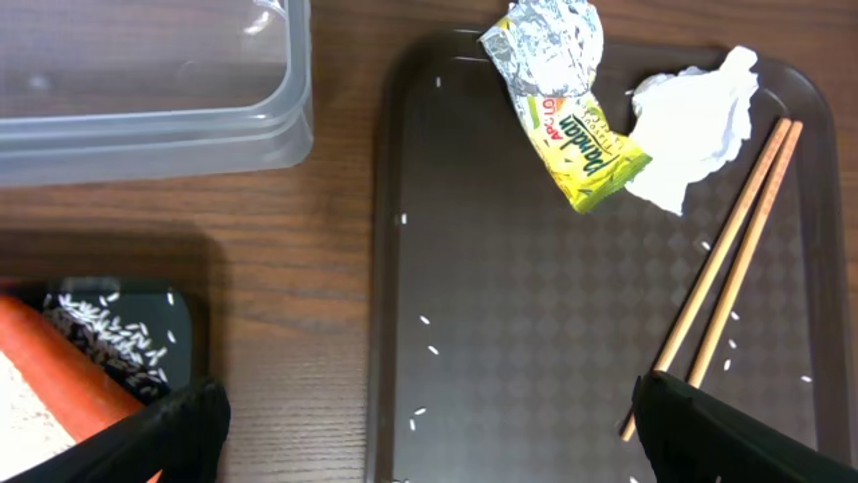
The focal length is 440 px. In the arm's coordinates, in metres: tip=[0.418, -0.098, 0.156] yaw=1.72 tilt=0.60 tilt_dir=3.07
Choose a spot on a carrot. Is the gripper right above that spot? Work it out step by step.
Carrot: at (87, 401)
Going straight down, the gripper lands at: (390, 335)
Error right in the picture ≈ -0.146 m
Error up in the picture ≈ -0.031 m
Picture right, in the arm's axes = (cos(yaw), sin(yaw)) = (cos(1.72), sin(1.72)) = (-0.149, 0.989)
Picture up, in the arm's axes = (-sin(yaw), cos(yaw)) = (-0.989, -0.149)
Move = error right × picture right + error up × picture up = -0.146 × (-0.149, 0.989) + (-0.031) × (-0.989, -0.149) = (0.052, -0.140) m
Goal = tip + move = (0.418, -0.098) + (0.052, -0.140) = (0.470, -0.238) m
Length of the move = √(0.052² + (-0.140)²) = 0.149 m
Lined up (within 0.02 m)? 0.149 ≥ 0.02, so no
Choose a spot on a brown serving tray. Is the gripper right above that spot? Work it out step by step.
Brown serving tray: at (546, 287)
Going straight down, the gripper lands at: (390, 335)
Error right in the picture ≈ 0.094 m
Error up in the picture ≈ 0.028 m
Picture right, in the arm's axes = (cos(yaw), sin(yaw)) = (cos(1.72), sin(1.72)) = (-0.149, 0.989)
Picture up, in the arm's axes = (-sin(yaw), cos(yaw)) = (-0.989, -0.149)
Move = error right × picture right + error up × picture up = 0.094 × (-0.149, 0.989) + 0.028 × (-0.989, -0.149) = (-0.042, 0.089) m
Goal = tip + move = (0.418, -0.098) + (-0.042, 0.089) = (0.376, -0.009) m
Length of the move = √((-0.042)² + 0.089²) = 0.098 m
Lined up (within 0.02 m)? 0.098 ≥ 0.02, so no
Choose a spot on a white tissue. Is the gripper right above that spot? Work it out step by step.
White tissue: at (692, 105)
Going straight down, the gripper lands at: (390, 335)
Error right in the picture ≈ 0.180 m
Error up in the picture ≈ 0.140 m
Picture right, in the arm's axes = (cos(yaw), sin(yaw)) = (cos(1.72), sin(1.72)) = (-0.149, 0.989)
Picture up, in the arm's axes = (-sin(yaw), cos(yaw)) = (-0.989, -0.149)
Move = error right × picture right + error up × picture up = 0.180 × (-0.149, 0.989) + 0.140 × (-0.989, -0.149) = (-0.165, 0.157) m
Goal = tip + move = (0.418, -0.098) + (-0.165, 0.157) = (0.253, 0.059) m
Length of the move = √((-0.165)² + 0.157²) = 0.228 m
Lined up (within 0.02 m)? 0.228 ≥ 0.02, so no
